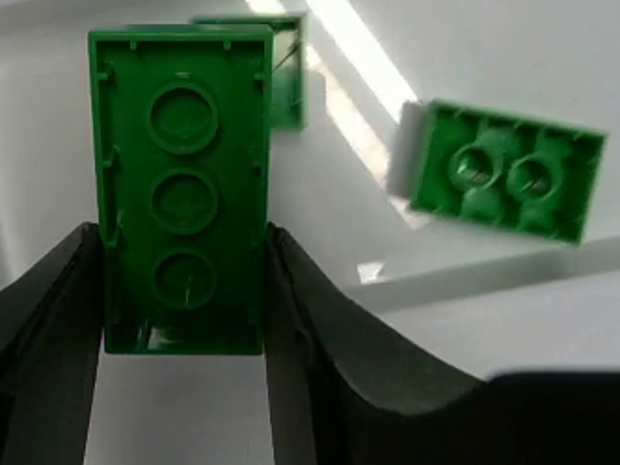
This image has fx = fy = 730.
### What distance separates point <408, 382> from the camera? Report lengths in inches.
About 3.0 inches.

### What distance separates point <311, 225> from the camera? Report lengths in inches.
About 8.9 inches.

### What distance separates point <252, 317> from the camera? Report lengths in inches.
About 5.5 inches.

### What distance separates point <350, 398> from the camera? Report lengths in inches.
About 2.7 inches.

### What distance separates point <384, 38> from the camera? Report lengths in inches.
About 8.6 inches.

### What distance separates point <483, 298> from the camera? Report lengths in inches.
About 9.2 inches.

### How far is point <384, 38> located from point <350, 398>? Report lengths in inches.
~6.6 inches

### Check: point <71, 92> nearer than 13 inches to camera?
yes

